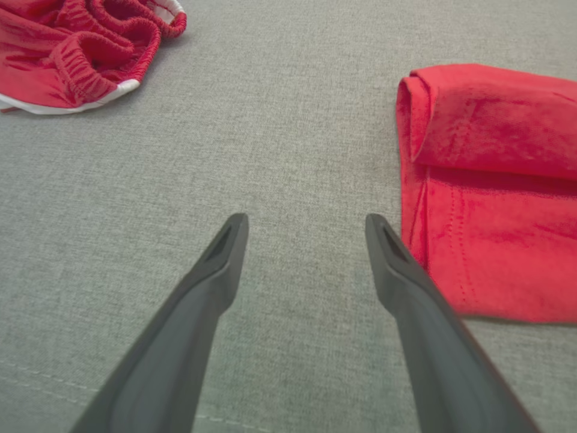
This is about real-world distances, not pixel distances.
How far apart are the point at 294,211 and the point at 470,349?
0.089 metres

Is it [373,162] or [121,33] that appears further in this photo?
[121,33]

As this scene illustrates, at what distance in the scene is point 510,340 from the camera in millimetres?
106

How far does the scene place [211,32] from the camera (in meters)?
0.232

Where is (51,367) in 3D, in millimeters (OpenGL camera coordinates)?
(-94, -60, -117)

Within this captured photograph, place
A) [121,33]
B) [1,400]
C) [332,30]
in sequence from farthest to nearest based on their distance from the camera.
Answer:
[332,30], [121,33], [1,400]

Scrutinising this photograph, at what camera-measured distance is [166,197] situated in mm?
146

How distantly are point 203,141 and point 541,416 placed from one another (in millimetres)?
185

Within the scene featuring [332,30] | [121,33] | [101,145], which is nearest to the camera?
[101,145]

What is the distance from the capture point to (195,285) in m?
0.077

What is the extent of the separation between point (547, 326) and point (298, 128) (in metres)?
0.141

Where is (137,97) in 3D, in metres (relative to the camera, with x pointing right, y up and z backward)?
(-0.097, 0.077, -0.188)

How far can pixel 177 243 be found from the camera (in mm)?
135

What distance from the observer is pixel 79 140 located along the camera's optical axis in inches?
6.77

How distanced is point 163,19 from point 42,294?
205 mm

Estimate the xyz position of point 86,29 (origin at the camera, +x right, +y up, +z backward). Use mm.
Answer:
(-129, 119, -182)

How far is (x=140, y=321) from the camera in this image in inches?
4.78

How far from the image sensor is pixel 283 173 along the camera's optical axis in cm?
14.7

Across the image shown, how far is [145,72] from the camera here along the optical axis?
0.194 metres

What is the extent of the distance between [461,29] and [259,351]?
10.23 inches

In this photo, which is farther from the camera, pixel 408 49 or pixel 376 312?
pixel 408 49

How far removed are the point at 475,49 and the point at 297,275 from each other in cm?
20.1

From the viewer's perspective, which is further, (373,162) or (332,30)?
(332,30)
